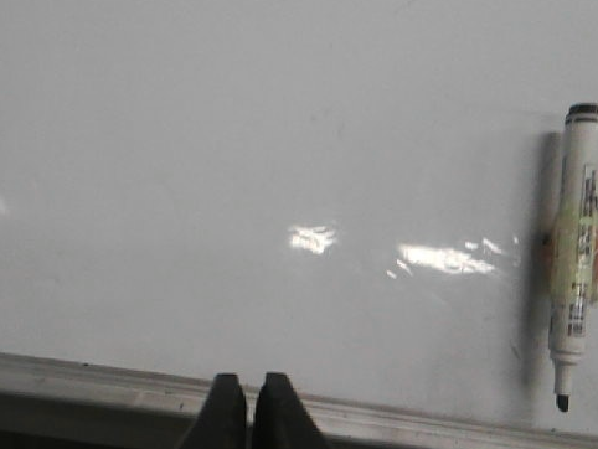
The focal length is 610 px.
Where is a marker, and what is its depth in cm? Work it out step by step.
Location: (577, 288)
Edge pixels: (576, 364), (589, 103)
Span in the image = √((589 - 576)² + (364 - 103)²) = 261 px
Physical span ≈ 11.5 cm
Depth = focal length · physical span / span in the image = 610 · 11.5 / 261 = 26.9 cm
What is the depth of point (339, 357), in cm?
29.4
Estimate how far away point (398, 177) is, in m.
0.29
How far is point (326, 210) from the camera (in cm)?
29.4
